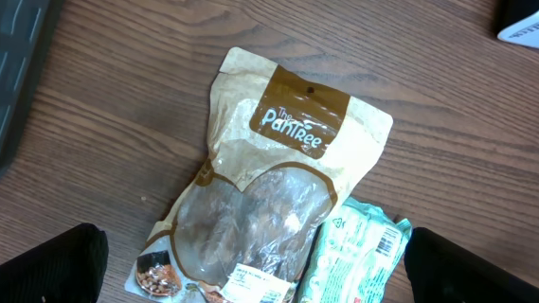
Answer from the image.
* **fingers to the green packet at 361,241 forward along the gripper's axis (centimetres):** 12.9
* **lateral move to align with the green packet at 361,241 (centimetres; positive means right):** +9.6
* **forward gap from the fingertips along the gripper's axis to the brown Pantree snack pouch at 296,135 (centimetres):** 15.4
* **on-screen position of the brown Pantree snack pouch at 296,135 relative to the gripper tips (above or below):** above
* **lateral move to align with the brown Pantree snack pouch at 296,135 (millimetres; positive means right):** +36
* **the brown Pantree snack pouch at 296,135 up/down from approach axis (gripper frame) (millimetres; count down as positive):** +40
